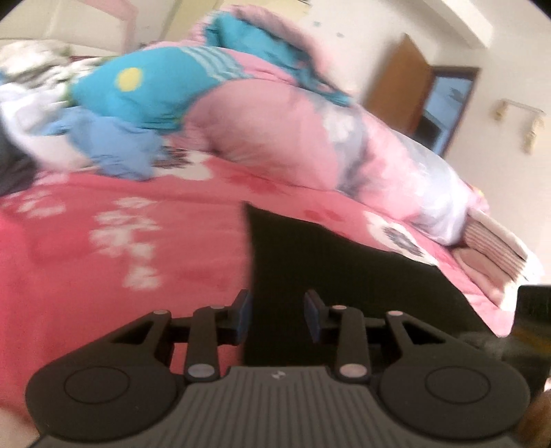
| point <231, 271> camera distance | 10 inches |
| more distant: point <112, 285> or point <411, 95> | Point <411, 95> |
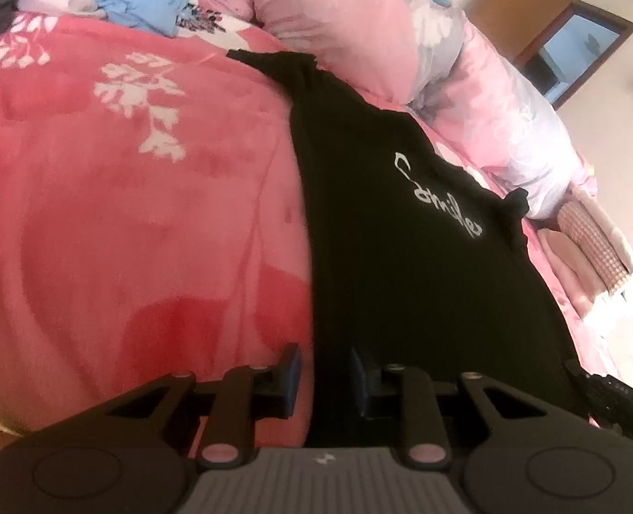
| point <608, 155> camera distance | 57 inches |
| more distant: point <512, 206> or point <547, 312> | Point <512, 206> |
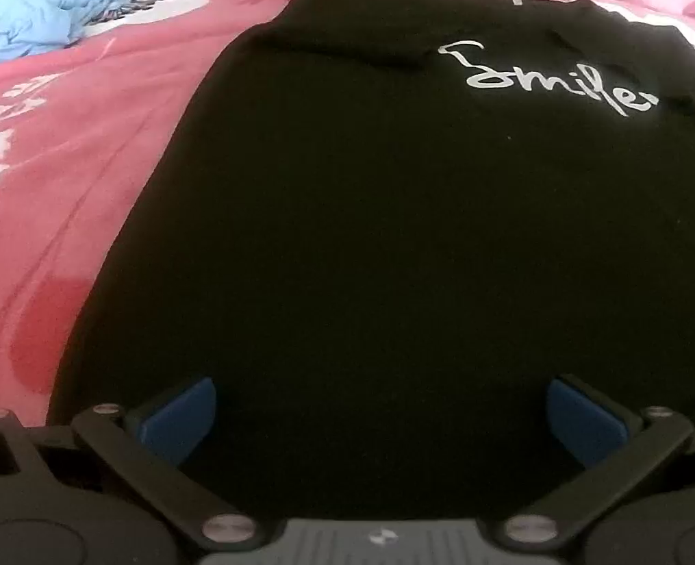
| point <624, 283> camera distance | 7 inches |
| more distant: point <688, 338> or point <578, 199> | Point <578, 199> |
